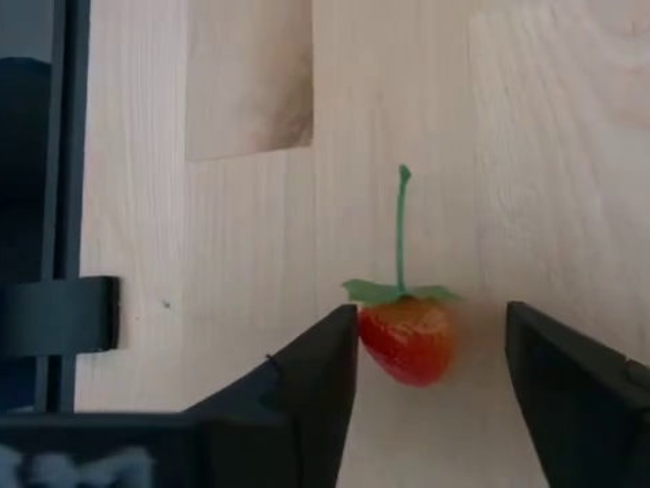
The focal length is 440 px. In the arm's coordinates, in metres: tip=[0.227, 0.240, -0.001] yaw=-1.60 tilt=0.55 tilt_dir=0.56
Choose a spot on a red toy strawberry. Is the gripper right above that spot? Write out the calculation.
Red toy strawberry: at (405, 317)
Where the gripper would land: (428, 320)
Offset right in the picture: about -0.005 m
Offset up in the picture: about 0.000 m
Picture right, in the arm's axes = (cos(yaw), sin(yaw)) = (cos(-1.60), sin(-1.60)) = (-0.029, -1.000)
Picture up, in the arm's axes = (-sin(yaw), cos(yaw)) = (1.000, -0.029)
Move = offset right * picture right + offset up * picture up = -0.005 * (-0.029, -1.000) + 0.000 * (1.000, -0.029) = (0.000, 0.005) m
Target = tip + move = (0.227, 0.240) + (0.000, 0.005) = (0.227, 0.245) m
Length of the move = sqrt(0.000^2 + 0.005^2) = 0.005 m
Lined up (within 0.02 m)? 0.005 < 0.02, so yes
